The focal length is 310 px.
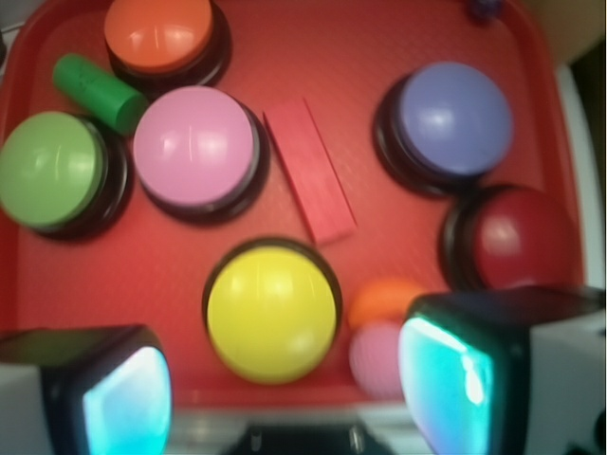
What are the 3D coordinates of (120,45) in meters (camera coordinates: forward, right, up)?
(0.183, -0.103, 0.115)

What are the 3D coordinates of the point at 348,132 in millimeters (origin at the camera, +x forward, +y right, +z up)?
(212, 41, 68)

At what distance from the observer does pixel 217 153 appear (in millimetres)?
175

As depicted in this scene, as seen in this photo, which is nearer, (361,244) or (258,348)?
(258,348)

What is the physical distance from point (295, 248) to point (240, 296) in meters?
0.042

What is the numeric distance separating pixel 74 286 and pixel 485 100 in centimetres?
28.9

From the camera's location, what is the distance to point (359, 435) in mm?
182

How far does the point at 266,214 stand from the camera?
20.7 centimetres

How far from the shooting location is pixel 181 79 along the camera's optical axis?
0.195 meters

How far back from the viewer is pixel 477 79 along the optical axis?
18.6cm

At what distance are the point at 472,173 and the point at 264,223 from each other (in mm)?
133

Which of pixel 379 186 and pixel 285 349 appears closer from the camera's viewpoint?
pixel 285 349

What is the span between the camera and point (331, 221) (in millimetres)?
191

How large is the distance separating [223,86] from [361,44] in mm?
105

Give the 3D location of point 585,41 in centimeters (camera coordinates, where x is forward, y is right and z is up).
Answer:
(18.7, 21.1, 13.6)

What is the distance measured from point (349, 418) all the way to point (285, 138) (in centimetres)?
17.9

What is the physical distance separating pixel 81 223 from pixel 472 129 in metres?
0.246

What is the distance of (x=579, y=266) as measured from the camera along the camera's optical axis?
0.191m

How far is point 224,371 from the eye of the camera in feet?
0.644

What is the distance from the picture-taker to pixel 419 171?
0.631ft
